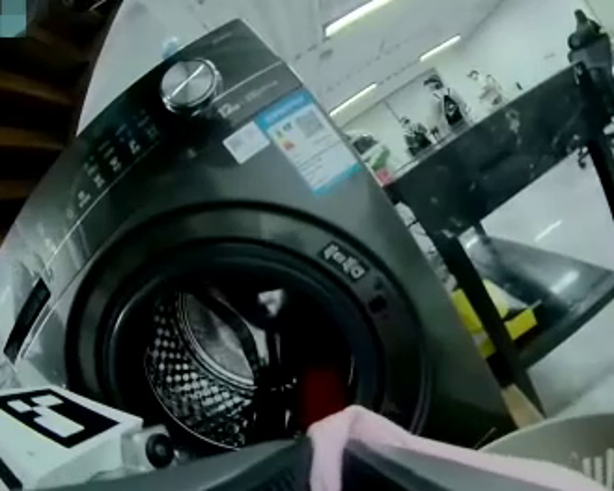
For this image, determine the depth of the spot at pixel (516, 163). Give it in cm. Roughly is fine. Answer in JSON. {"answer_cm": 43}
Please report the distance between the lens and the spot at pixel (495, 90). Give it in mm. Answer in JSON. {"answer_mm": 4067}
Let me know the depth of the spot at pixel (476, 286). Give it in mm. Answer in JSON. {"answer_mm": 481}
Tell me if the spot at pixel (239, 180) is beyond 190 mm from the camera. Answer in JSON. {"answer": true}
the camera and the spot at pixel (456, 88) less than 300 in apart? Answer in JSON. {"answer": true}
